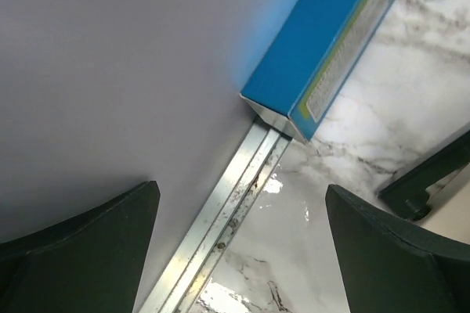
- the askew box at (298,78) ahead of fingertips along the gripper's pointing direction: 72mm.
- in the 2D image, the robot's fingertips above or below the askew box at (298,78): Below.
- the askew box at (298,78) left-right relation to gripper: Right.
